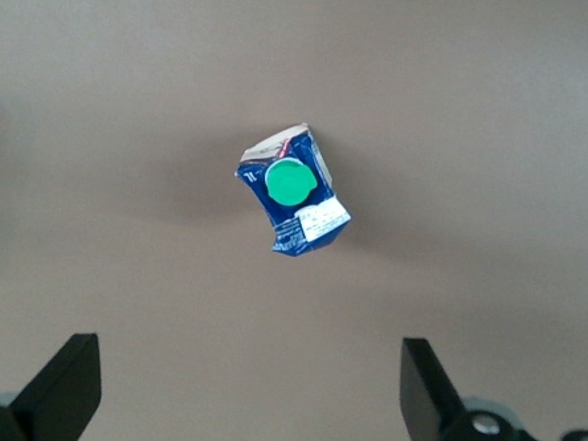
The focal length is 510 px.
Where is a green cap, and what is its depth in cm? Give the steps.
Pixel: (290, 180)
Endpoints: (272, 164), (306, 198)
Span in pixels = sqrt((306 - 272)**2 + (198 - 164)**2) = 48 px
Actual span ~ 3.5 cm
Depth = focal length * actual span / span in pixels = 510 * 3.5 / 48 = 37.2 cm
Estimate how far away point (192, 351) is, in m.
0.593
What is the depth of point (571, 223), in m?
0.565
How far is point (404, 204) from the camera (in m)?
0.567
